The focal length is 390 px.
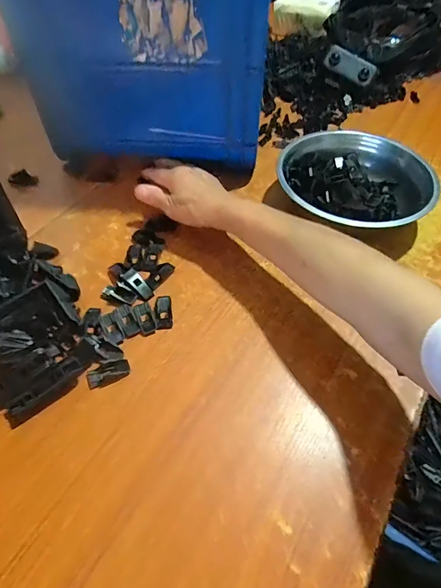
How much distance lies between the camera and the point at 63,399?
0.37 metres

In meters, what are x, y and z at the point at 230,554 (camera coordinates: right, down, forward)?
(0.008, 0.202, 0.300)

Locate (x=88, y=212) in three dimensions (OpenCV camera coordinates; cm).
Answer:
(-18.4, -11.3, 53.9)

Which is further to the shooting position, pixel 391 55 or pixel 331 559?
pixel 391 55

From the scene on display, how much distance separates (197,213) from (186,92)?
0.581 ft

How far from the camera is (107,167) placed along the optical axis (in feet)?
1.92

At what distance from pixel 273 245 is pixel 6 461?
31.6 centimetres

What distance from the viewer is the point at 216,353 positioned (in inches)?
16.02

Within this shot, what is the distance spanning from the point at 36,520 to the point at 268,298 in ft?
1.00

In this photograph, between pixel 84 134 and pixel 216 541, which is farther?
pixel 84 134

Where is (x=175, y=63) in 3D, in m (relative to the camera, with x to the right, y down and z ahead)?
(-0.056, -0.284, 0.475)

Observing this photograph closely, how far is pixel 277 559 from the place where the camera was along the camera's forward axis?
0.973 ft

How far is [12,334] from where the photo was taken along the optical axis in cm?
39.2

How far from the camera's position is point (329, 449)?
1.141ft

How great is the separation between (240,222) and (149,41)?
0.25 metres

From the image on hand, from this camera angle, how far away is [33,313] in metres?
0.41

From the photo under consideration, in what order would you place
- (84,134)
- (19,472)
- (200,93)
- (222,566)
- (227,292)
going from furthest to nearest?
1. (84,134)
2. (200,93)
3. (227,292)
4. (19,472)
5. (222,566)

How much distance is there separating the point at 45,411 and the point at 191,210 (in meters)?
0.26

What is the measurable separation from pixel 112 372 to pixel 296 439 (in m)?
0.19

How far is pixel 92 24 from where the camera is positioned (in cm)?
45.3

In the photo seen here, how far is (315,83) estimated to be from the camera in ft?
2.42

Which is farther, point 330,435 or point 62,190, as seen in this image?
point 62,190

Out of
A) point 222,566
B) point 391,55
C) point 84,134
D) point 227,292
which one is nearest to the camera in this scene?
point 222,566
